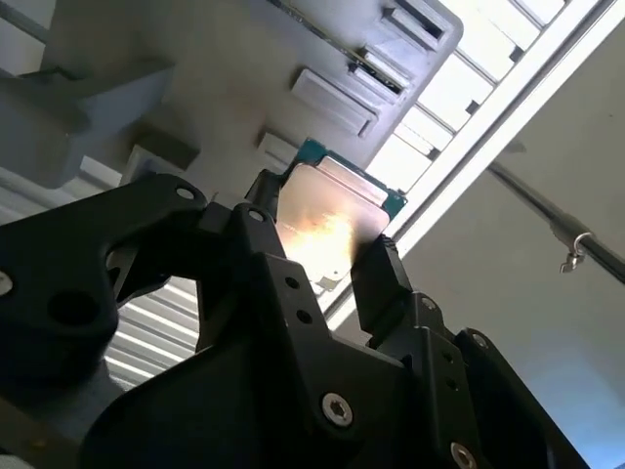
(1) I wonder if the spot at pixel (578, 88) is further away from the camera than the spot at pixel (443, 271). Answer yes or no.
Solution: No.
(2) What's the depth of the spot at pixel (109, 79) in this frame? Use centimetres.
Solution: 17.7cm.
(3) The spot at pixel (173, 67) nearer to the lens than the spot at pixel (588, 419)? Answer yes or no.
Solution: Yes.
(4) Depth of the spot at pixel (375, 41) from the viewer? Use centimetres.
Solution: 23.8cm.
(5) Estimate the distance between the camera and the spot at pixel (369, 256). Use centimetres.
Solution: 14.4cm.
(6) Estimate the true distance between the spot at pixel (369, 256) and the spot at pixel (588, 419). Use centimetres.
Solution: 227.3cm.
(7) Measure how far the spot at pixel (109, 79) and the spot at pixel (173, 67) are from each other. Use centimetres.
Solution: 7.4cm.
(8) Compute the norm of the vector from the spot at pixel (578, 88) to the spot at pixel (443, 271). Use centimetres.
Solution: 65.3cm.
